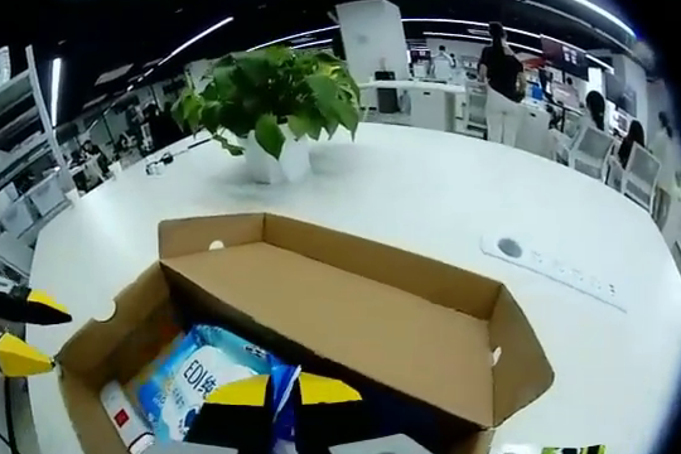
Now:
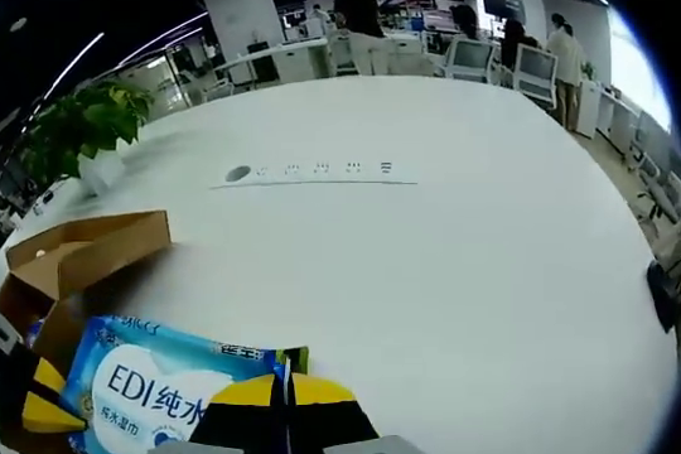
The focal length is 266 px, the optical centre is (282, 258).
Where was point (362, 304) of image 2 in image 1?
out of view
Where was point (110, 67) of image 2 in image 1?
[232, 54]
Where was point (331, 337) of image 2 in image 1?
out of view
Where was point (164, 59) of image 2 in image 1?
hidden
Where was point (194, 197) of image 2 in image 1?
[474, 258]
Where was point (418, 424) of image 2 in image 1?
out of view
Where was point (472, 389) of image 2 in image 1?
out of view
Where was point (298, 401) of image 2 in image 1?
on the gripper
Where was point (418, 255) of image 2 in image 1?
out of view
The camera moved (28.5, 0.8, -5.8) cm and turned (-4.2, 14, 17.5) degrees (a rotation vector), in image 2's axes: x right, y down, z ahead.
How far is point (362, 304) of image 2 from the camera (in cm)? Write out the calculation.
In image 1: out of view, so can't triangulate
Depth by eye ≈ 19.5 cm
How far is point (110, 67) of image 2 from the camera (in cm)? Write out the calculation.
In image 1: (232, 54)
Lens distortion: too large to triangulate
Depth by eye ≈ 394.8 cm
